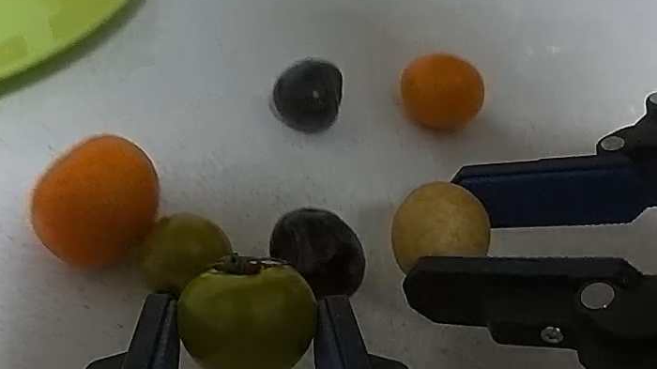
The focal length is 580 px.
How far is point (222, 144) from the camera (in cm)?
21.9
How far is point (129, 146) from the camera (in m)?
0.175
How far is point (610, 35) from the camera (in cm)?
30.3
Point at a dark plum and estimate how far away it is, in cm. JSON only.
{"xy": [312, 241], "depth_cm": 16.2}
